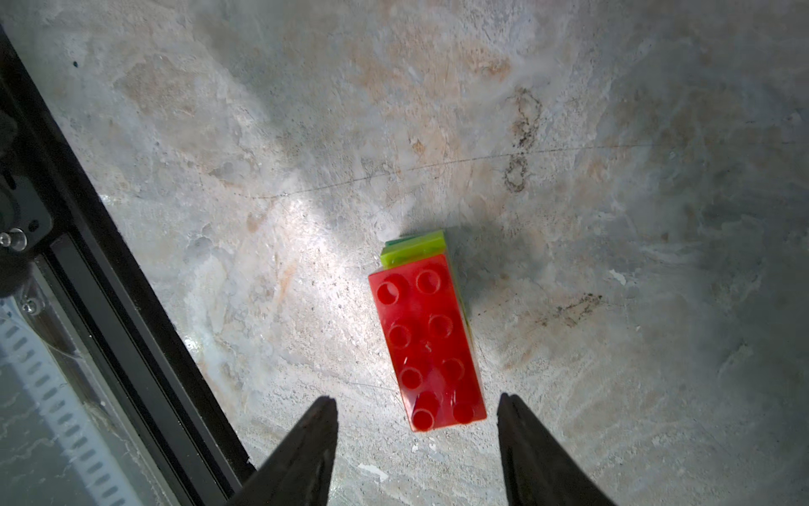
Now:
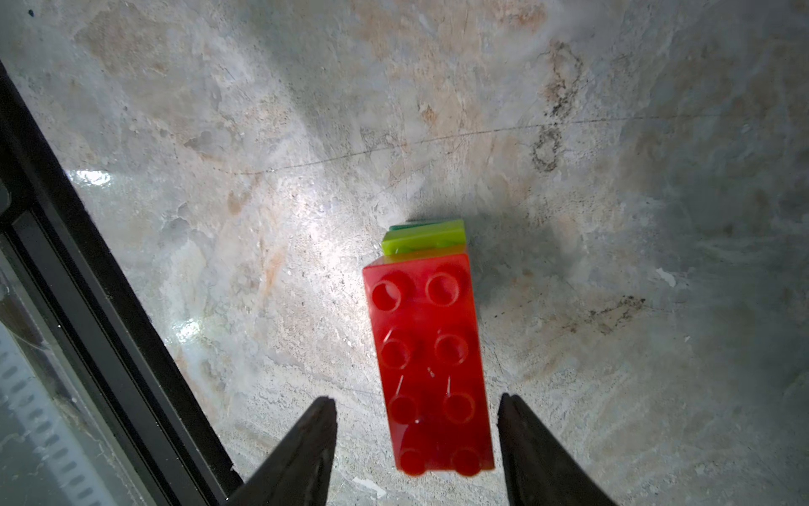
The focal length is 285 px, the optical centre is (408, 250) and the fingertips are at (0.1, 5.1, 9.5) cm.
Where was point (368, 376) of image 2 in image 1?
[371, 371]
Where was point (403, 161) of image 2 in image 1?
[397, 185]
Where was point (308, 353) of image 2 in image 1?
[317, 353]
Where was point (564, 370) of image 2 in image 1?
[538, 359]
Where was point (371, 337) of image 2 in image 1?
[373, 335]
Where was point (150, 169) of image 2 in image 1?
[177, 195]
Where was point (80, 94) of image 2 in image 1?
[117, 132]
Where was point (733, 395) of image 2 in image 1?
[678, 375]
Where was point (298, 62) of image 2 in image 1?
[308, 105]
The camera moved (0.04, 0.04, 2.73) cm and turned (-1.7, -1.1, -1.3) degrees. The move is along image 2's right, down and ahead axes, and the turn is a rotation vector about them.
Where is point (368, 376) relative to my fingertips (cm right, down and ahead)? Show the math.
Match in image 1: (371, 371)
Lens distortion: small
Corrected for the turn = (371, 371) rotated by (1.7, 1.1, 1.3) degrees = (374, 360)
Disparity in y = 360 - 376 = -16 px
Pixels from centre = 360 - 250 = 110 px
Depth = (focal length × move down - pixels from centre × move ahead) / disparity = (285 × 0.04 - 110 × 2.73) / (-16) = (11.4 - 300.3) / (-16) = -288.9 / (-16) = 18.1 cm
Right of the camera ≈ -2.6 cm
Down from the camera ≈ 7.5 cm
Offset = (right, down, depth) - fingertips = (-2.6, 7.5, 18.1) - (0.1, 5.1, 9.5) = (-2.7, 2.4, 8.6) cm
Between the fingers? no
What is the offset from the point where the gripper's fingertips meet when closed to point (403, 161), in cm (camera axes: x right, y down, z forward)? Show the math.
Match in image 1: (397, 185)
Lens distortion: small
Corrected for the turn = (397, 185) rotated by (1.7, 1.1, 1.3) degrees = (404, 176)
Disparity in y = 176 - 161 = 15 px
Pixels from centre = 176 - 250 = -74 px
Depth = (focal length × move down - pixels from centre × move ahead) / disparity = (285 × 0.04 - (-74) × 2.73) / 15 = (11.4 - (-202.02)) / 15 = 213.42 / 15 = 14.2 cm
Right of the camera ≈ -0.3 cm
Down from the camera ≈ -4.1 cm
Offset = (right, down, depth) - fingertips = (-0.3, -4.1, 14.2) - (0.1, 5.1, 9.5) = (-0.4, -9.2, 4.7) cm
Between the fingers? no
